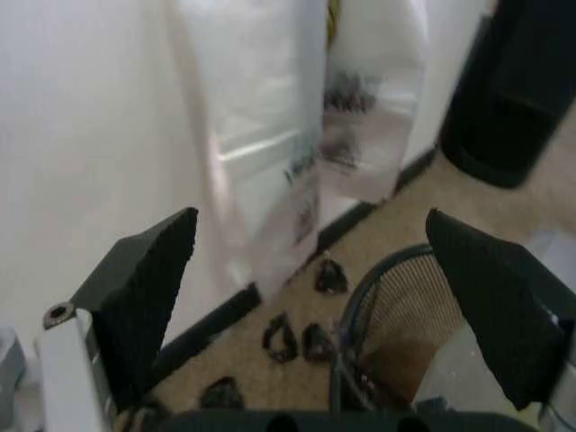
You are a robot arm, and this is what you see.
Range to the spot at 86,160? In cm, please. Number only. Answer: 19.9
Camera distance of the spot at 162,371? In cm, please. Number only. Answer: 42.5
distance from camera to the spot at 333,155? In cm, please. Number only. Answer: 38.0
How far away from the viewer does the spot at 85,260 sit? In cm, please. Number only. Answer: 23.0
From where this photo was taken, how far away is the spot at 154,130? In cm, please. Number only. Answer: 21.8
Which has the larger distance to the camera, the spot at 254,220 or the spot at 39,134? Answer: spot at 254,220
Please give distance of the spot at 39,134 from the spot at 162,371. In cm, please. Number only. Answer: 32.4
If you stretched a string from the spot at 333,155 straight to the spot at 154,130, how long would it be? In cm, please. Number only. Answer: 22.8
